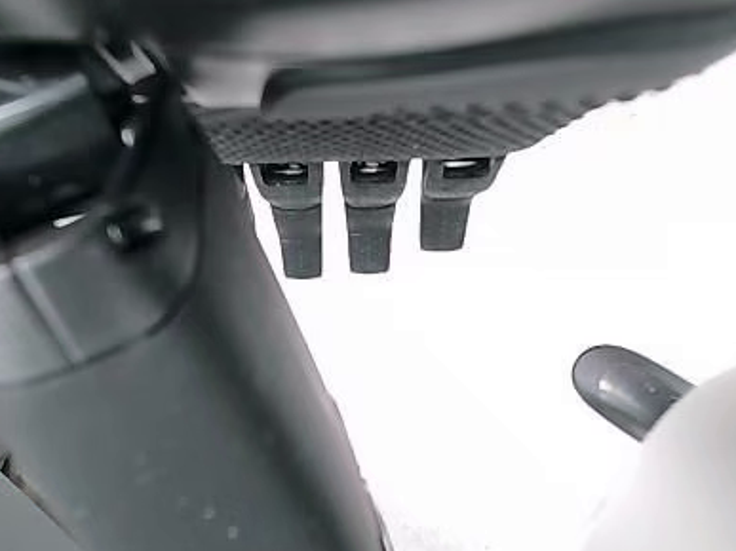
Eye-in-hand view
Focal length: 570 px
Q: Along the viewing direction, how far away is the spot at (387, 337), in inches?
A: Approximately 25.0 in.
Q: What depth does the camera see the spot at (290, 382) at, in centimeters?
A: Approximately 7.8 cm.
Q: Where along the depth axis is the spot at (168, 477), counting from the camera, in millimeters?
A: Approximately 69 mm.
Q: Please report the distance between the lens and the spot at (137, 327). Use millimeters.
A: Approximately 60 mm.
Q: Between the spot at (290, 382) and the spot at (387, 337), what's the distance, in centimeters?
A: Approximately 56.1 cm.
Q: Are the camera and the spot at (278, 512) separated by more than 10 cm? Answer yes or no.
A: No.
